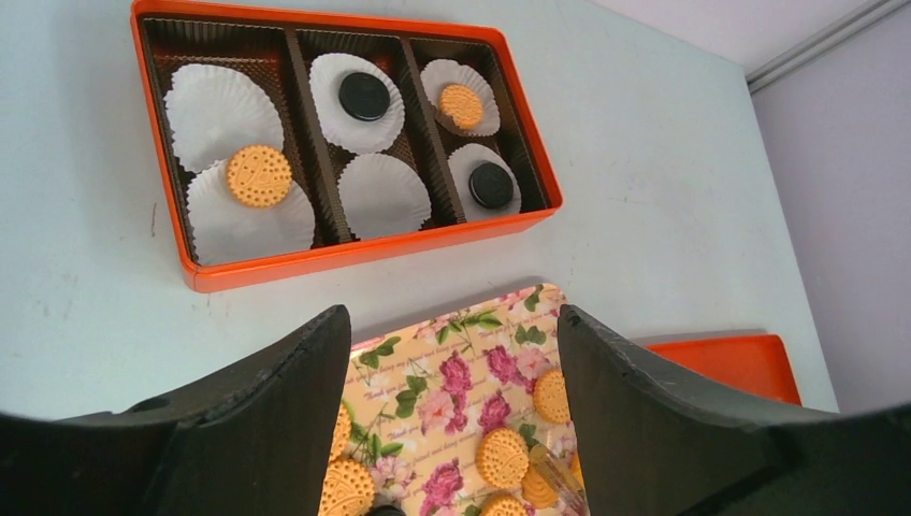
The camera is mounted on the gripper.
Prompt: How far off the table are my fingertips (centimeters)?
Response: 23.7 cm.

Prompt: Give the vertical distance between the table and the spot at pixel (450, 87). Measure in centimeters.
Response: 1.9 cm.

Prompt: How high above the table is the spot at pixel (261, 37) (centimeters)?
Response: 3.7 cm.

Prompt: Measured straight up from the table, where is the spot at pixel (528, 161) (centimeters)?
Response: 3.7 cm.

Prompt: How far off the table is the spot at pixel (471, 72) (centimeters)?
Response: 2.3 cm.

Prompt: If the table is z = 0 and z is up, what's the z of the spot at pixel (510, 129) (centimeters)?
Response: 3.2 cm.

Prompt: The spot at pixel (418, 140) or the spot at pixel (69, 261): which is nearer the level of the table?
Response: The spot at pixel (69, 261).

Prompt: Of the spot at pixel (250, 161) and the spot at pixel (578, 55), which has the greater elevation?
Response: The spot at pixel (250, 161).

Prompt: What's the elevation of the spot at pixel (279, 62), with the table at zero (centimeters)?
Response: 1.6 cm.

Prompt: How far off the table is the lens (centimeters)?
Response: 36.9 cm.

